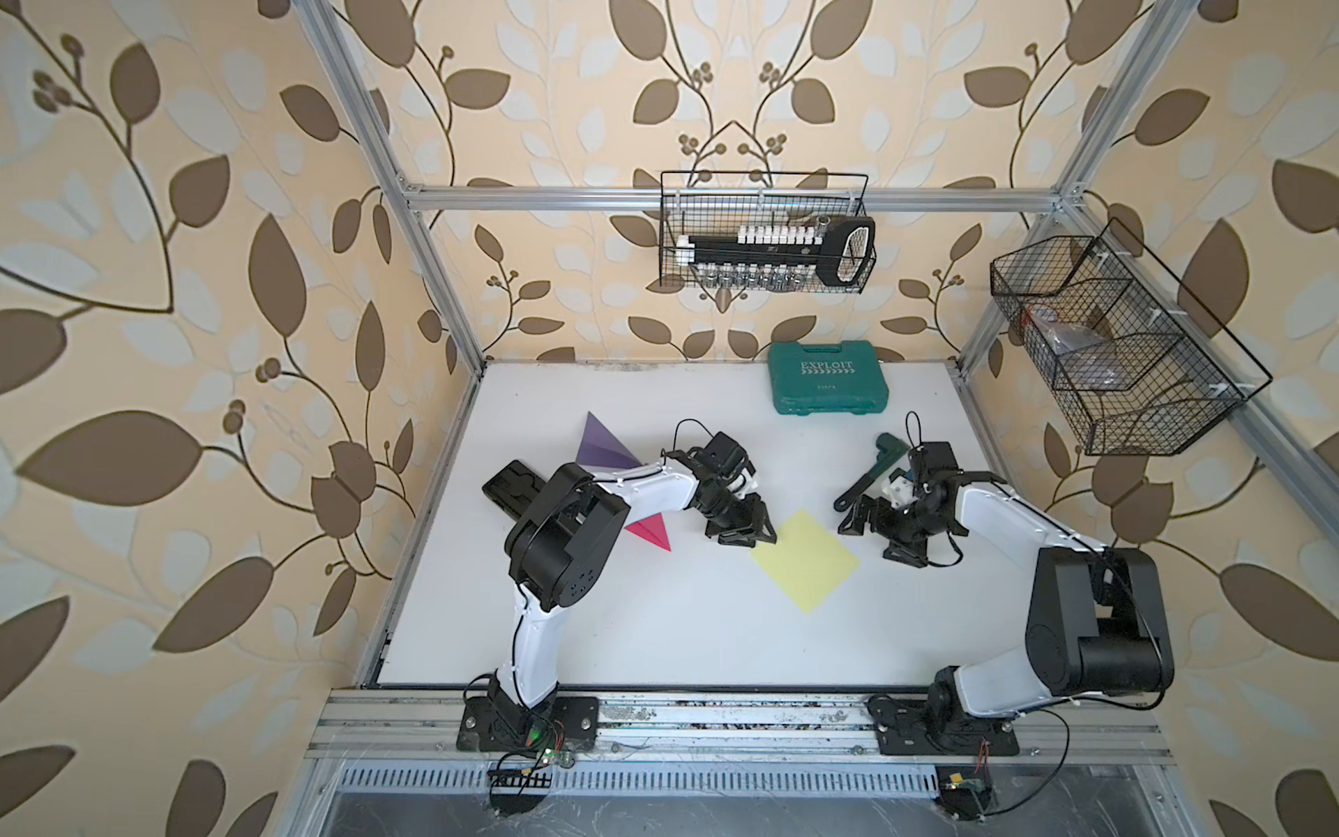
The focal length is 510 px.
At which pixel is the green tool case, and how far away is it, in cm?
(846, 378), 114.3 cm
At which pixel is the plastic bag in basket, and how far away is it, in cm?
(1086, 359), 71.4 cm
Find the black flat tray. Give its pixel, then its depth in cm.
(514, 480), 100.8 cm
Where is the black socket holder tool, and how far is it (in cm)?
(840, 251), 86.1 cm
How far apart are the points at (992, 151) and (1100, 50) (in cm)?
17.7
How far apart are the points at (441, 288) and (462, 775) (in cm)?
88.4
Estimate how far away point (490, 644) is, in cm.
59.1
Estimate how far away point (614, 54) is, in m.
0.785
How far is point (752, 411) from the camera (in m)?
1.137
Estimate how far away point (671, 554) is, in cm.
92.5
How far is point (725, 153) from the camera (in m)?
0.896
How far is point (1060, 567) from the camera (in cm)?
45.6
